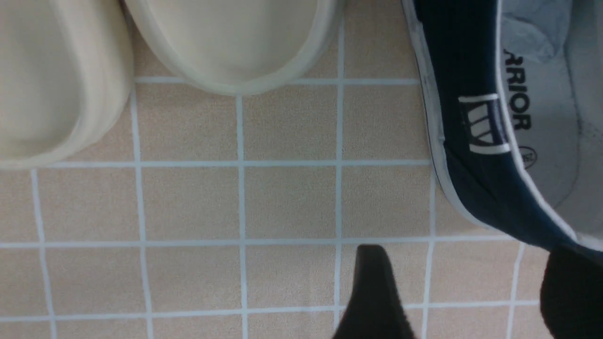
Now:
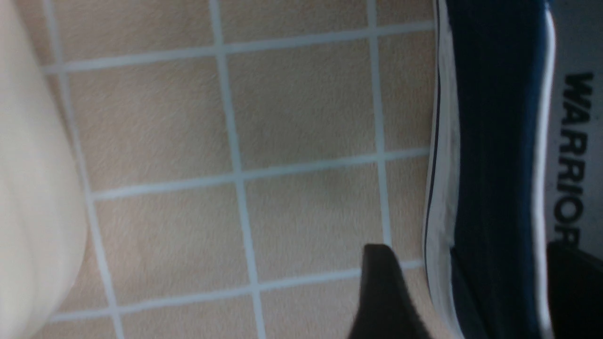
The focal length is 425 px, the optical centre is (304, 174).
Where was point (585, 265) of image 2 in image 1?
on the gripper
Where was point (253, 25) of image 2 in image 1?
out of view
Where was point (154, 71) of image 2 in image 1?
out of view
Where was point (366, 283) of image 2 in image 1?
on the gripper
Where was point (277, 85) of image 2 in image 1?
out of view
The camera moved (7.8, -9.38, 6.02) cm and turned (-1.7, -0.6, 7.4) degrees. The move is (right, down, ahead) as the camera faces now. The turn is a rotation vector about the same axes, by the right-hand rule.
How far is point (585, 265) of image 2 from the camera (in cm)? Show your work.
Same point in image 1: it moves with the camera, so can't triangulate
Depth ≈ 10.3 cm
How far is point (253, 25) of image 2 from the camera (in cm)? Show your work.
Same point in image 1: out of view, so can't triangulate
Depth ≈ 12.8 cm
